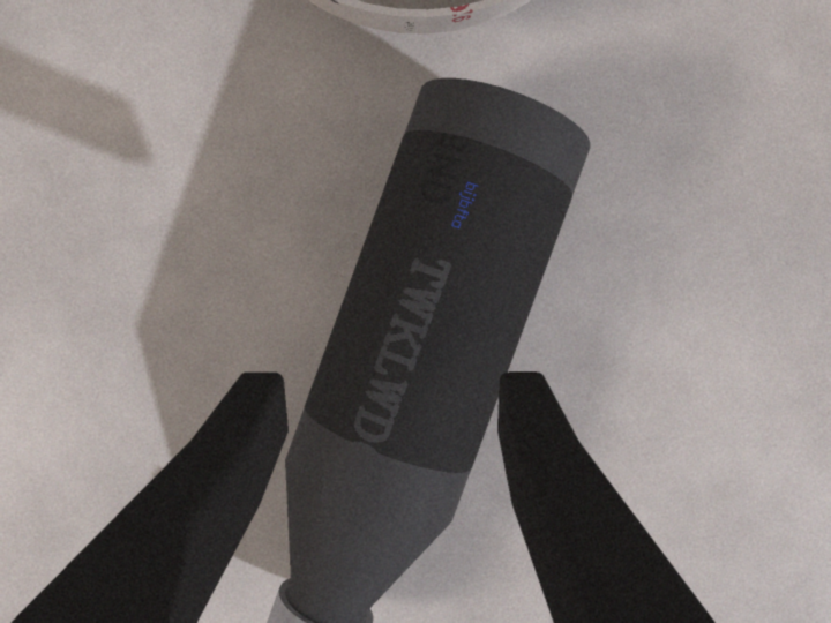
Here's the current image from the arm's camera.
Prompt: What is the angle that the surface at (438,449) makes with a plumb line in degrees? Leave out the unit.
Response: 62

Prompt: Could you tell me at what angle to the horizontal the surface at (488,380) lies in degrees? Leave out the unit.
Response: 49

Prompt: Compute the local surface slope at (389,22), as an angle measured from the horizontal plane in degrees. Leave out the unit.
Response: 83

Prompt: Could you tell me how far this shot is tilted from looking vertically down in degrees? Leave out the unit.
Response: 1

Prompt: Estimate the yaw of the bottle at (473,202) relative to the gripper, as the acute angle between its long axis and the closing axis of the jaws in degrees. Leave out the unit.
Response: 70

